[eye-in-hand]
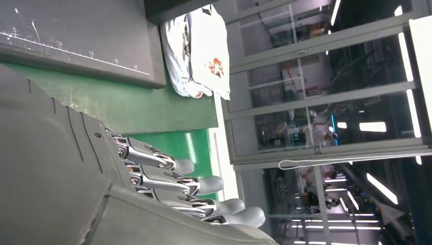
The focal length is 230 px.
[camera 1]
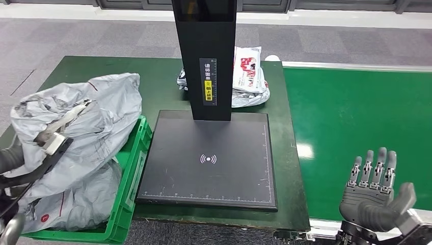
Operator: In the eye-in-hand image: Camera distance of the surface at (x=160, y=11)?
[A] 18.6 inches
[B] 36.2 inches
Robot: A
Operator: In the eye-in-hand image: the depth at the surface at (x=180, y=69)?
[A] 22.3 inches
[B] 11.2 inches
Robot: A
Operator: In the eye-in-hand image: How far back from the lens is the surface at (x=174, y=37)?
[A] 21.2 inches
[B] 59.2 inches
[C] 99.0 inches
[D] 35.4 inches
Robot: A
